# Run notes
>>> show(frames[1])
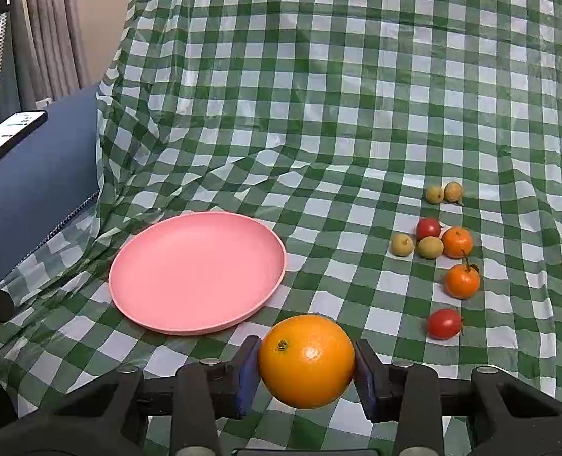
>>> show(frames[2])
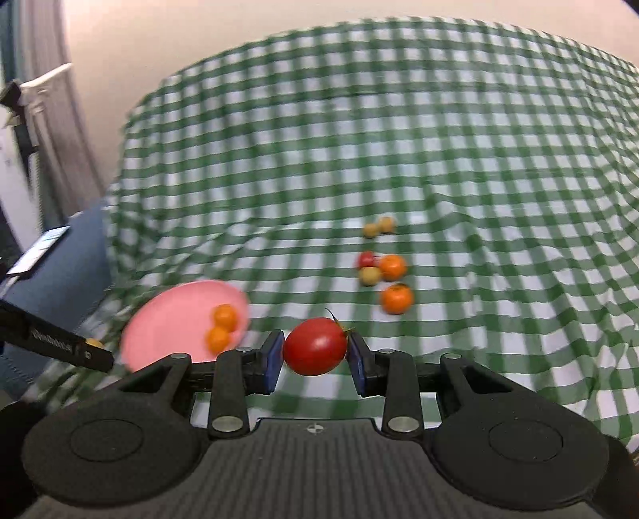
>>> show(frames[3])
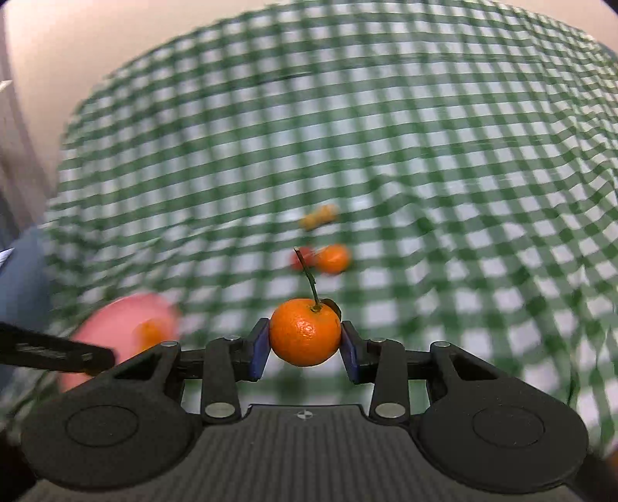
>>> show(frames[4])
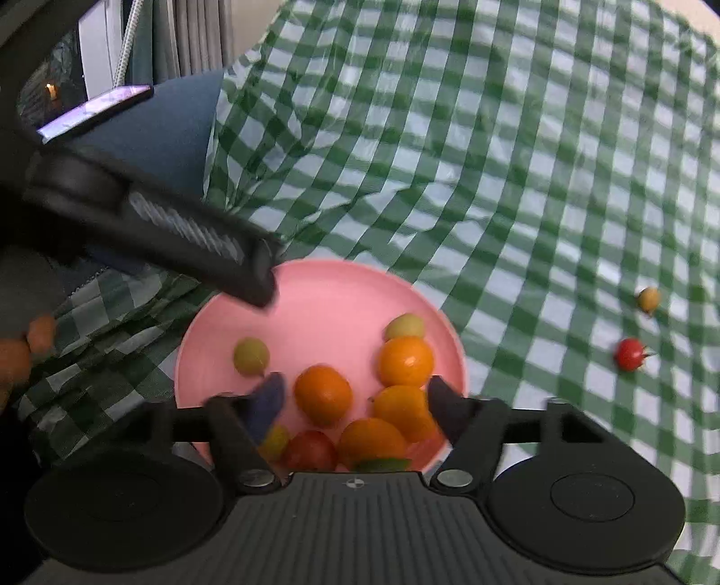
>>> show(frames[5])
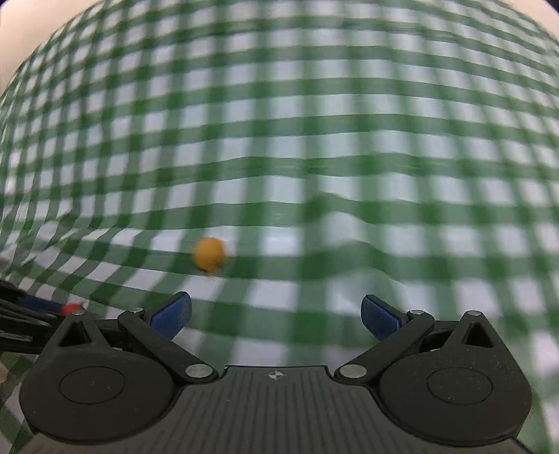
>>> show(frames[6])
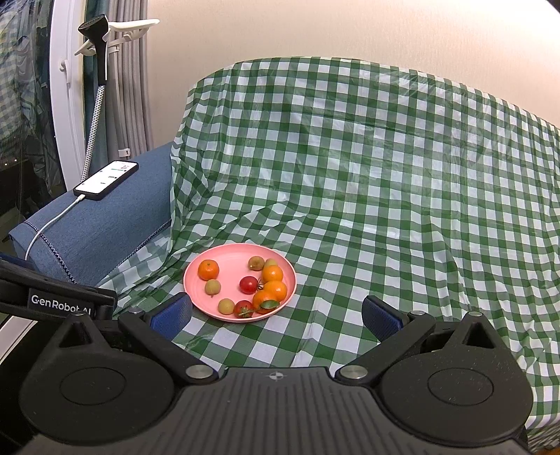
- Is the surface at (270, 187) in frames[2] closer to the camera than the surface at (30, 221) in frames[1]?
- no
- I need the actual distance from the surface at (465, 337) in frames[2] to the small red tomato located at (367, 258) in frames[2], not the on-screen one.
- 19.3 centimetres
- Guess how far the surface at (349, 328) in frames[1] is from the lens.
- 34.9 centimetres
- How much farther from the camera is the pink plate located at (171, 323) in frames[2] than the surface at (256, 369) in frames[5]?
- 35.3 centimetres
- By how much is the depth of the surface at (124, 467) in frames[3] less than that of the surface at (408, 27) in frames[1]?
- 55.2 centimetres
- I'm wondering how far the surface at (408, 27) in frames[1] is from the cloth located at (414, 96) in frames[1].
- 13.5 centimetres
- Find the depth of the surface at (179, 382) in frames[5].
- 5.5 centimetres
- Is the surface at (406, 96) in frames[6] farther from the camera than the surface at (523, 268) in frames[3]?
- yes
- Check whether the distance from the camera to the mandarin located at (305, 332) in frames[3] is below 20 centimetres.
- yes
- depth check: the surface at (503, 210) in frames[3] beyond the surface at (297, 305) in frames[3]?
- yes
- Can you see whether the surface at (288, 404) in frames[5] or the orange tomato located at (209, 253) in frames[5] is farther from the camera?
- the orange tomato located at (209, 253) in frames[5]
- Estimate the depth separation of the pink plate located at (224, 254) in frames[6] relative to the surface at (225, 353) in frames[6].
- 17.2 centimetres
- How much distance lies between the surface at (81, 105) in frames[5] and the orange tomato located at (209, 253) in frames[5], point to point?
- 37.3 centimetres
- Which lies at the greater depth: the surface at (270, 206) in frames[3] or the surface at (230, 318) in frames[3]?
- the surface at (270, 206) in frames[3]
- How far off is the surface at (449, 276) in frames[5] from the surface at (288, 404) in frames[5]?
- 18.4 centimetres
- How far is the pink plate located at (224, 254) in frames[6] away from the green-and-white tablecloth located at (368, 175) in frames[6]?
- 43.7 centimetres
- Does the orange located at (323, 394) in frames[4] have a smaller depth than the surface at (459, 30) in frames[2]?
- yes
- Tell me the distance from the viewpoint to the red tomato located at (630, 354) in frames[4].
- 23.1 centimetres
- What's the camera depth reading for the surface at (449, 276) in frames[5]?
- 17.2 centimetres
